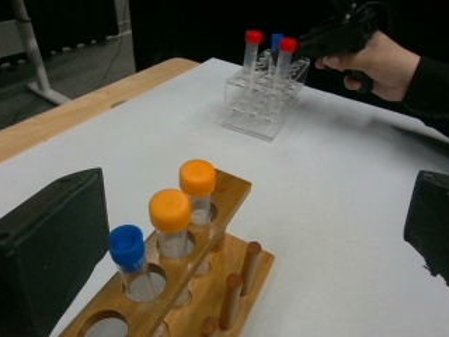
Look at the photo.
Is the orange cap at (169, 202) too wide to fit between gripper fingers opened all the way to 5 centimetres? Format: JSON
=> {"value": false}
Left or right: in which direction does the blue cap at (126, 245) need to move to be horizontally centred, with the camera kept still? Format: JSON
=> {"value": "right"}
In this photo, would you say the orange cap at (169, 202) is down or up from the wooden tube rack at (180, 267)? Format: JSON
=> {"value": "up"}
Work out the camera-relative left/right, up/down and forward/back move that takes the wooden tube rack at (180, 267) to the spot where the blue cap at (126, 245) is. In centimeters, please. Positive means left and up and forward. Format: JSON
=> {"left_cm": 1.9, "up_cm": 2.1, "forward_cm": -3.5}
